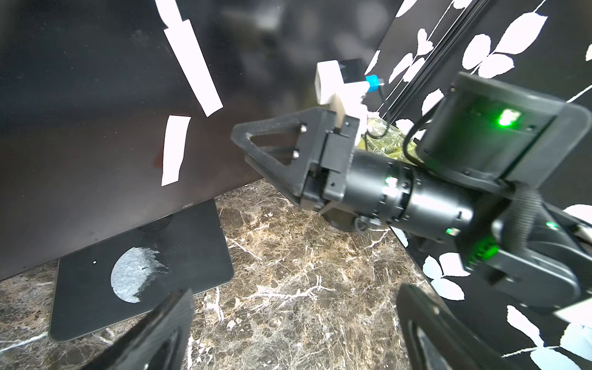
From the hand's current position, the thin pale sticky note located at (177, 124) is to the left.
The Euclidean distance from the gripper fingertips to the white sticky note located at (179, 34) is 18.2 cm.
For the fingertips to be even with the thin pale sticky note located at (177, 124), the arm must advance 13.8 cm.
